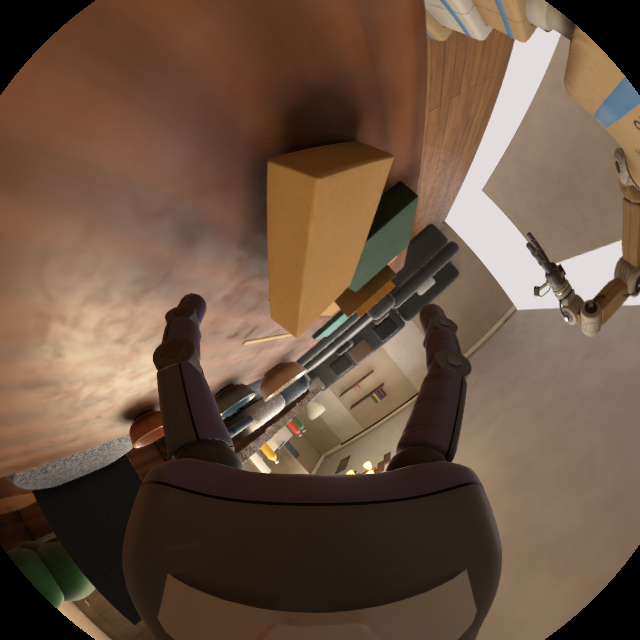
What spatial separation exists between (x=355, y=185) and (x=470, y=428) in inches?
139.52

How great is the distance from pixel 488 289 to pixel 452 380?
5858mm

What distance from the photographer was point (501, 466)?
1.526 m

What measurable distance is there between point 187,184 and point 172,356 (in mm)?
76

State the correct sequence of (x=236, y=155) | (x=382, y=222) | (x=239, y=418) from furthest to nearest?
(x=239, y=418) → (x=382, y=222) → (x=236, y=155)

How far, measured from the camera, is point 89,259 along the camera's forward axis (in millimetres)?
69

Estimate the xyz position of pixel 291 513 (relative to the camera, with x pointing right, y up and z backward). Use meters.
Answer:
(-0.005, -0.031, -0.028)

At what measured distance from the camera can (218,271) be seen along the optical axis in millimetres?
156

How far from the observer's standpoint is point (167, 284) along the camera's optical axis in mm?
126

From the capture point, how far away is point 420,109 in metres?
0.122

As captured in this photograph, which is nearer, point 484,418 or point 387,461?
point 484,418

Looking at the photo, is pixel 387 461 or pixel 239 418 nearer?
pixel 239 418

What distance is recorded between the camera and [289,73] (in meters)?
0.061

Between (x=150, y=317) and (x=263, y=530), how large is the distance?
16.0 centimetres

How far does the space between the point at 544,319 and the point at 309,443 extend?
622.2 cm

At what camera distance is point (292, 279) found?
135 millimetres

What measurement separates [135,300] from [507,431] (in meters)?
3.135

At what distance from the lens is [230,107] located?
0.063 m

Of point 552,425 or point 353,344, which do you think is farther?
point 353,344

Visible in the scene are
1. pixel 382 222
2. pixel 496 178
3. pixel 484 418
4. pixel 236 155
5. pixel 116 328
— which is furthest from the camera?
pixel 496 178

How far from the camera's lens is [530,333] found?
300.0cm

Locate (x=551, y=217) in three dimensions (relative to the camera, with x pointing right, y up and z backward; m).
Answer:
(5.100, 2.258, -3.021)

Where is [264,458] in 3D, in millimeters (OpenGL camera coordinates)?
(-615, -1536, -2253)
